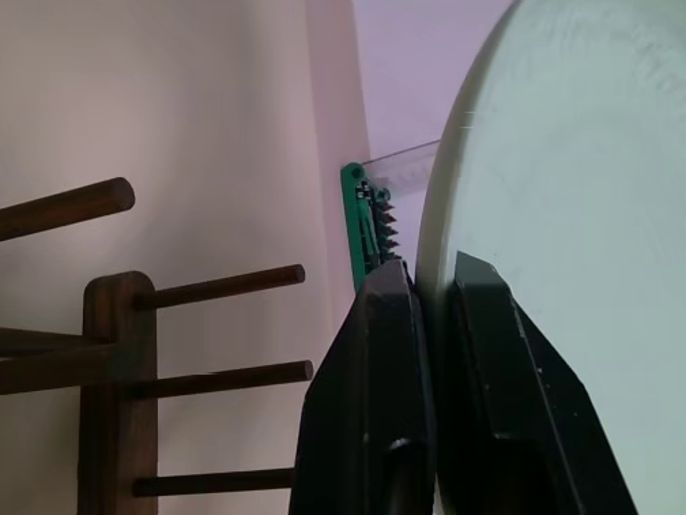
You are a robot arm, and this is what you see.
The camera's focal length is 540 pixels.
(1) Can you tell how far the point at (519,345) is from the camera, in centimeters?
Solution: 7.0 centimeters
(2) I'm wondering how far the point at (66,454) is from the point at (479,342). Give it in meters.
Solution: 0.207 meters
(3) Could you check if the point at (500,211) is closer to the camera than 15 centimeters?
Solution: Yes
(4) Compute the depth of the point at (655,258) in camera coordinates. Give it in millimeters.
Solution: 164 millimeters
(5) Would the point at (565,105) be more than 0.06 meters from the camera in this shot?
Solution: Yes
